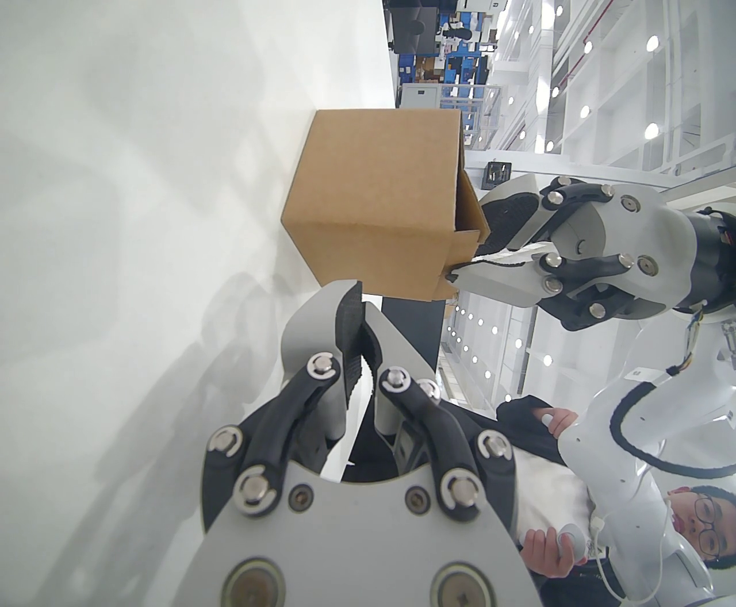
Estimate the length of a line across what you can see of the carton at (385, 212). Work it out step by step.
True size ≈ 10.8 cm
Endpoints: (385, 109), (385, 296)
Size in pixels = 296 - 109 = 187 px
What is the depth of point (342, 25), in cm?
18.7
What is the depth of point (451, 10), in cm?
319.8
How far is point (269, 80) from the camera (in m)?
0.11
